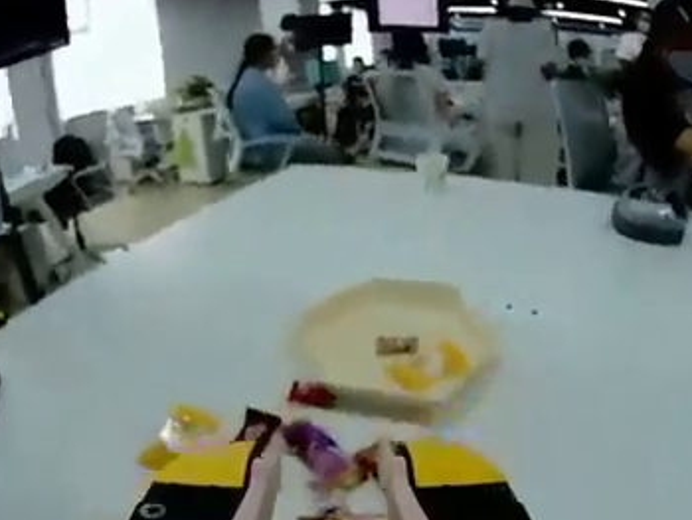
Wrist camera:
depth of the spot at (307,238) (inches): 29.1
the paper cup seen at (433,173) camera distance (inches): 36.0
depth to the beige shallow container seen at (345,317) (inches): 19.5
